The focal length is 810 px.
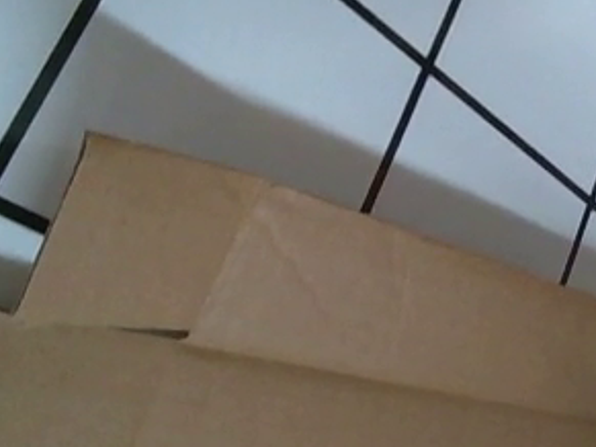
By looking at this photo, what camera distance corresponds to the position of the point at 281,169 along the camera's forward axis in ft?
0.79

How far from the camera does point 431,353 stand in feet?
0.85

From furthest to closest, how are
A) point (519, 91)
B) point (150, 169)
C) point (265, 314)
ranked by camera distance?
point (519, 91) > point (265, 314) > point (150, 169)

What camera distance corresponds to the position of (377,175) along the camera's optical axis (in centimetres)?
25.8

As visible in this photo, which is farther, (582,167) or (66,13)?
(582,167)

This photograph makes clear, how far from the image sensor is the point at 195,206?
0.650 ft

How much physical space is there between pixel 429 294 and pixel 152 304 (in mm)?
86

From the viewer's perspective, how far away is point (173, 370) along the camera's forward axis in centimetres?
21.6

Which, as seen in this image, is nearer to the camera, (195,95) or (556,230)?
(195,95)

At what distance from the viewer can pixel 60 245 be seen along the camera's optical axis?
196mm

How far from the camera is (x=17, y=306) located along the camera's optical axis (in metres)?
0.20

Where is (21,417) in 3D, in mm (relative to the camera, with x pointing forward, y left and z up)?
(194, 61, -43)

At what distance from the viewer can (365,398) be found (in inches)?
10.15

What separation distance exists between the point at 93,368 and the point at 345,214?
73 mm

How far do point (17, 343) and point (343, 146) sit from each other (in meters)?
0.11

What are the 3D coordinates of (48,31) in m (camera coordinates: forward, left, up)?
(0.204, 0.059, 0.046)

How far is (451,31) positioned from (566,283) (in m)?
0.11
